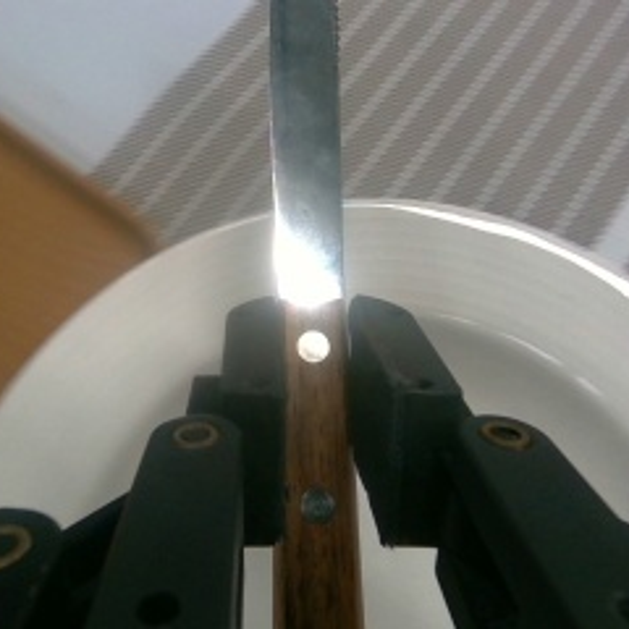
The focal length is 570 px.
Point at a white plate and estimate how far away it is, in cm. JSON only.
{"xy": [575, 357], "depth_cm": 14.3}
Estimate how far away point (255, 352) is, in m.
0.085
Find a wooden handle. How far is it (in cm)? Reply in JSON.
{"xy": [315, 598], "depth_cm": 8.1}
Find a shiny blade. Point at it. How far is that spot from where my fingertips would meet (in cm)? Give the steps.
Where the fingertips would meet: at (308, 347), depth ≈ 11.2 cm
Shiny blade: at (313, 87), depth ≈ 9.6 cm
Forward = object depth - fingertip depth = 9.6 - 11.2 = -1.6 cm
Right of the fingertips ≈ -0.1 cm
Down from the fingertips ≈ -4.5 cm
Distance = √(forward² + right² + down²) = √((-1.6)² + (-0.1)² + (-4.5)²) = 4.8 cm
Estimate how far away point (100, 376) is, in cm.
14.4
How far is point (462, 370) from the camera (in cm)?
15.4
